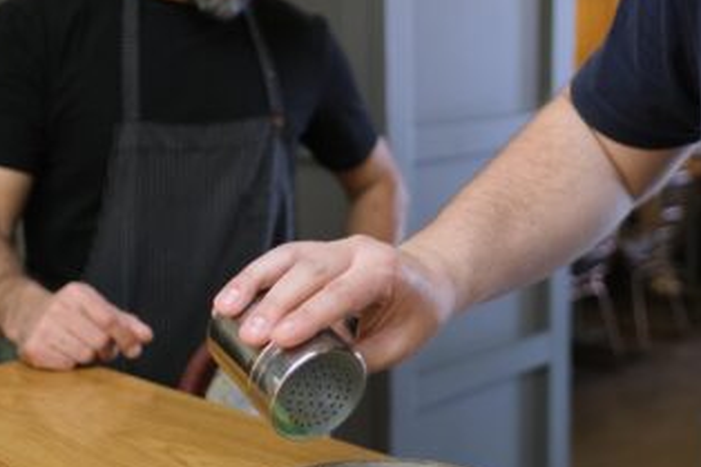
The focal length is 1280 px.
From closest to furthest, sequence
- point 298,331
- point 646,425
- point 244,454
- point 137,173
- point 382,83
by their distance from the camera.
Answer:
point 298,331 → point 244,454 → point 137,173 → point 382,83 → point 646,425

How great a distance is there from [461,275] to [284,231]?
3.87 feet

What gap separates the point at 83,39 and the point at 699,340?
447 centimetres

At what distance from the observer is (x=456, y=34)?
3.08 metres

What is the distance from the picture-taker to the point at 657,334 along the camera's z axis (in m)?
6.32

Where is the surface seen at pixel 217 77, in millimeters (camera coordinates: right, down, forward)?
(-249, -296, 2441)

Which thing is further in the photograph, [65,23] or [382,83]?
[382,83]

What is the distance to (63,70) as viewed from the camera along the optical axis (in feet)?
7.75

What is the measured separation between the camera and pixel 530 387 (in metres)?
3.45

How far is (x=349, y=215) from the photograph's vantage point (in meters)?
2.77

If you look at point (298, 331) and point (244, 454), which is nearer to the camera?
point (298, 331)

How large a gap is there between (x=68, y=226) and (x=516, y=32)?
4.45 ft

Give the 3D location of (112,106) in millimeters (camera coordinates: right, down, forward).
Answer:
(-427, -231, 2357)

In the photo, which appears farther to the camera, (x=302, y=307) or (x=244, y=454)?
(x=244, y=454)

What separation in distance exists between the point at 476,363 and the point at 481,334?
8 centimetres

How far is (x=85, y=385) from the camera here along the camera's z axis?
1.61 m

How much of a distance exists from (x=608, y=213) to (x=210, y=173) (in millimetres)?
1075

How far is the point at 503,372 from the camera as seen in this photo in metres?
3.30

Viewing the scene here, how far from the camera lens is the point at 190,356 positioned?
234 cm

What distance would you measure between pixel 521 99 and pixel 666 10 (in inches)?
77.1

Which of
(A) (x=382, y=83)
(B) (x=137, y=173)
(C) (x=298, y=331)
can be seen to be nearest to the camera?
(C) (x=298, y=331)

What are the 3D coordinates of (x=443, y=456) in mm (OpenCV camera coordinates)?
(237, 566, 3251)

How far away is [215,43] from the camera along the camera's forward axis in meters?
2.45
